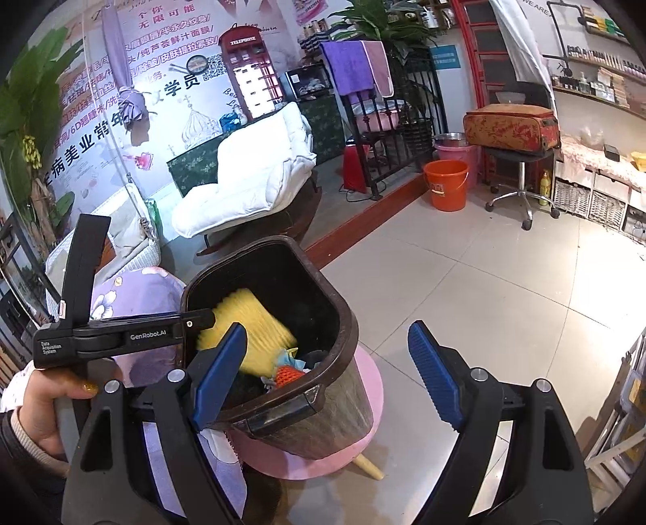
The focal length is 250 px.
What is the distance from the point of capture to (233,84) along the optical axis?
209.9 centimetres

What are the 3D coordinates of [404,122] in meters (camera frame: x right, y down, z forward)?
(0.530, -0.962, 1.471)

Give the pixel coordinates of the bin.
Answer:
(335, 380)

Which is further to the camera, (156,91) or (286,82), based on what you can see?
(286,82)

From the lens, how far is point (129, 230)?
1.266 meters

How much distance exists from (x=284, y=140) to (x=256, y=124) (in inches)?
11.58

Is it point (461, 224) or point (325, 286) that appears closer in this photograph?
point (325, 286)

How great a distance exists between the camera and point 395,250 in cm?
127.0

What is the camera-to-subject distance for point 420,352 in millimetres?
101

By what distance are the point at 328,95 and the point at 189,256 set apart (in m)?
2.262

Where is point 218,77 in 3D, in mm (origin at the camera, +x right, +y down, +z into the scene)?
(-1206, -2029, 1987)

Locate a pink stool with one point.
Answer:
(370, 384)

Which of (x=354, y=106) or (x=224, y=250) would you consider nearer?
(x=354, y=106)

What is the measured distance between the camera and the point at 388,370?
2.511 ft

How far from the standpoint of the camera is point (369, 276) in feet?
3.851

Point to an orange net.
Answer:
(287, 374)

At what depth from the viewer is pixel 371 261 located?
1263 millimetres

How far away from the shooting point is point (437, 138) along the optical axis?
60.44 inches

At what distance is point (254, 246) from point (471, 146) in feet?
5.254

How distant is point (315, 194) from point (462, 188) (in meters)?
1.009
